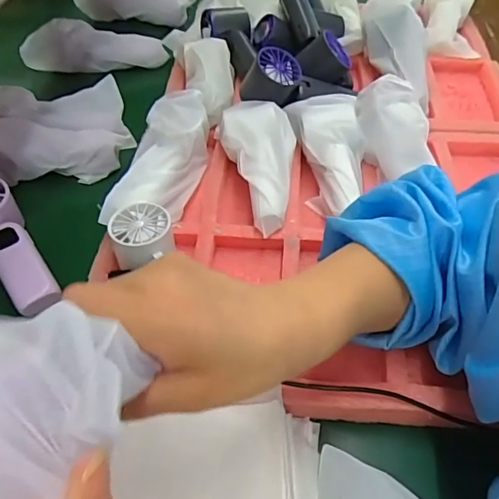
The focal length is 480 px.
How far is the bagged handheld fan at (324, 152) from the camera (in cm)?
50.7
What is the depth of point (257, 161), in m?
0.475
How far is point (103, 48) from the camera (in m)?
0.668
